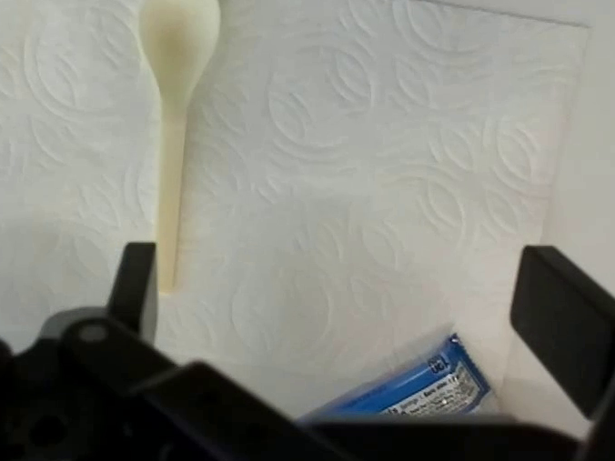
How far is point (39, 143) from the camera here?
28.7 centimetres

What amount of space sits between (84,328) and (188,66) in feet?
0.636

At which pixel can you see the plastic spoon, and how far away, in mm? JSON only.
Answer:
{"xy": [173, 124], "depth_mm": 290}

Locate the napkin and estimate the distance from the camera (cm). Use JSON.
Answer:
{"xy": [377, 134], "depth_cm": 30.7}

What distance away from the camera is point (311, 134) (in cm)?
30.3

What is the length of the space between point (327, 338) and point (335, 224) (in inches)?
2.21

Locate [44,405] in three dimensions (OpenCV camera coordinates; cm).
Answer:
(-4.4, 2.9, 10.8)

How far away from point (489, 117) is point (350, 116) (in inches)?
2.45

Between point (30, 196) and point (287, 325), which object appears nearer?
point (30, 196)

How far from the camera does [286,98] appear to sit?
0.976 ft

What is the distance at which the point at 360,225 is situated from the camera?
316 mm

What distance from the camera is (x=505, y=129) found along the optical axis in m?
0.315

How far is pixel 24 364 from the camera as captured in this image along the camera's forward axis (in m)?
0.109

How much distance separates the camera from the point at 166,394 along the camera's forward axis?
9.1cm

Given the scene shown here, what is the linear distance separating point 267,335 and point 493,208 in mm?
120

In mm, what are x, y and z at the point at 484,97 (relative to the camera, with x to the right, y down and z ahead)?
(77, -60, 310)

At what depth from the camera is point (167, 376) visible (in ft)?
0.313

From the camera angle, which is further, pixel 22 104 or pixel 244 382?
pixel 244 382

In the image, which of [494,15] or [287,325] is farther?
[287,325]
